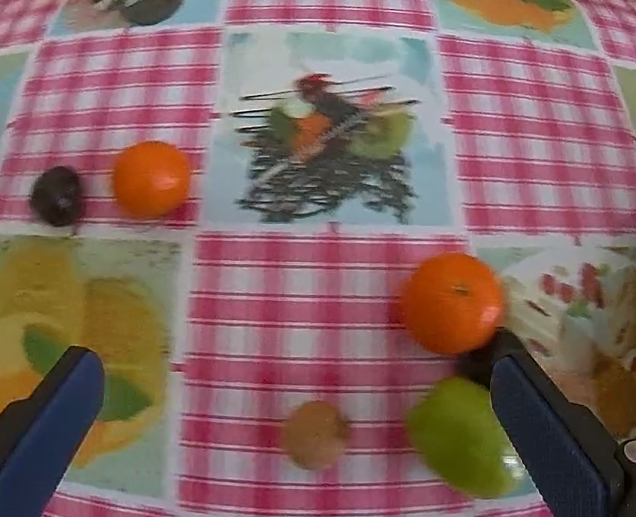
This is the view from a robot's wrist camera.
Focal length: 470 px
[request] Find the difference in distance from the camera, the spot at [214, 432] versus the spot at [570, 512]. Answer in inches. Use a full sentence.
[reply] Relative to the spot at [570, 512], the spot at [214, 432] is further back by 4.3 in.
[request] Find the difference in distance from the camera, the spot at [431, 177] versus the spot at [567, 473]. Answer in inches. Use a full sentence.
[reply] Relative to the spot at [567, 473], the spot at [431, 177] is further back by 5.7 in.
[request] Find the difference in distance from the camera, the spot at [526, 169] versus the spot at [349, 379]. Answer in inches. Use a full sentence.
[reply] Relative to the spot at [349, 379], the spot at [526, 169] is further back by 1.3 in.
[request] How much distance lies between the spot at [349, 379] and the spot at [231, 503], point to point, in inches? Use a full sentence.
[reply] The spot at [349, 379] and the spot at [231, 503] are 2.8 in apart.
